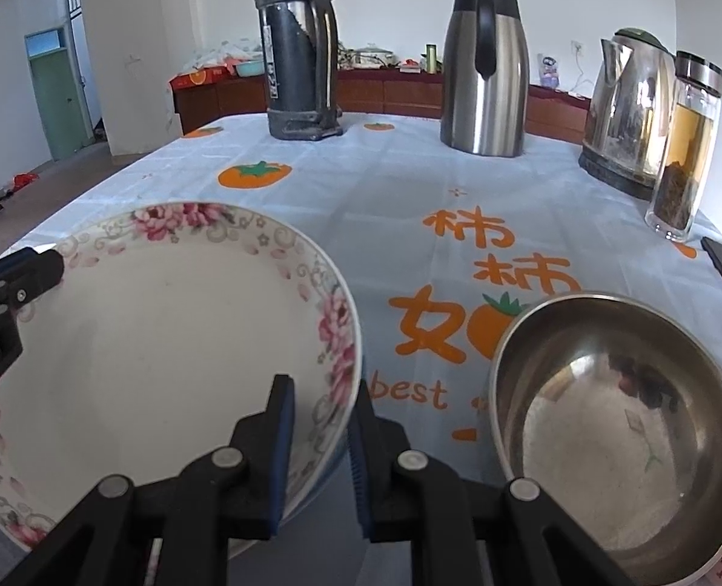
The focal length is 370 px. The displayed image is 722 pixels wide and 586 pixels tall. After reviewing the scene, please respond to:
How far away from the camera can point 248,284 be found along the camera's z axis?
0.163m

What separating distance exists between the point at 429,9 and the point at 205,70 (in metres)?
1.571

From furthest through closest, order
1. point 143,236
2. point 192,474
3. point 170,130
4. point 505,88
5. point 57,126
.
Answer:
1. point 57,126
2. point 170,130
3. point 505,88
4. point 143,236
5. point 192,474

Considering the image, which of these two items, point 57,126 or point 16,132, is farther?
point 57,126

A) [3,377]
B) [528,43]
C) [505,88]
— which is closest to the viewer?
[3,377]

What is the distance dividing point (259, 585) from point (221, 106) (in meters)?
2.709

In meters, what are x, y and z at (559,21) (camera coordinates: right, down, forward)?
(1.326, -1.689, 1.622)

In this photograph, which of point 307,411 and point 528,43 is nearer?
point 307,411

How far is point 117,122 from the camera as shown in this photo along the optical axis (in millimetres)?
2956

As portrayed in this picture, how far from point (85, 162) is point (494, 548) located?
5292mm

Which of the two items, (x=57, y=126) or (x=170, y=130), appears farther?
(x=57, y=126)

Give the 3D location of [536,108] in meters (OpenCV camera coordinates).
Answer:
(1.028, -1.030, 1.752)

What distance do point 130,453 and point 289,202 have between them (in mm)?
275

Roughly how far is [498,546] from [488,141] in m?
0.505

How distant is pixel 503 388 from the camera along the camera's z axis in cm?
11.8

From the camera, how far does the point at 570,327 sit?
0.455ft

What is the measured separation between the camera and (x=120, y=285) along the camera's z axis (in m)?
0.159

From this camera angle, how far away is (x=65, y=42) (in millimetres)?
3382

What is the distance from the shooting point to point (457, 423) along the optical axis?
0.533ft

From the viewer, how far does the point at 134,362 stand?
0.464 feet

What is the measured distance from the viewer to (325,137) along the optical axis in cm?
53.2

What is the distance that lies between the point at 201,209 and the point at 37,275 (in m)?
0.089

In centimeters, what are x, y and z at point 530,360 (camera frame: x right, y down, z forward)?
(6.6, 2.6, 13.2)
